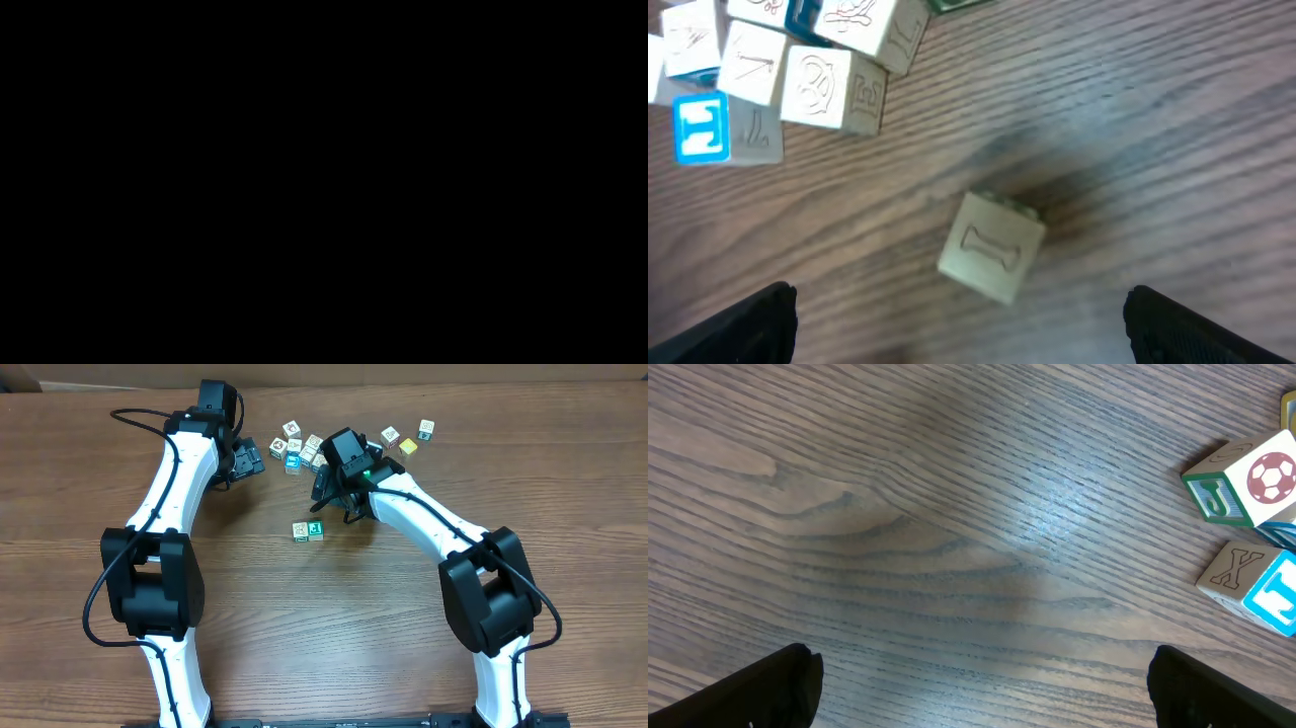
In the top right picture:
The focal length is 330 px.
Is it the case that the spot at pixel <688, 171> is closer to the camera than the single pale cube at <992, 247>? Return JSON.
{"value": false}
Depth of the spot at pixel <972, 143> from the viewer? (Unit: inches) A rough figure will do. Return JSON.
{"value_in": 6}
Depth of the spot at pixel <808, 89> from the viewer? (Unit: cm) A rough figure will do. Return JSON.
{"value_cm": 13}
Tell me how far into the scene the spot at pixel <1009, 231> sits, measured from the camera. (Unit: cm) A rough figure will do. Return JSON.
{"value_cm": 11}
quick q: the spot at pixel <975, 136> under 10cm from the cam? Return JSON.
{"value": false}
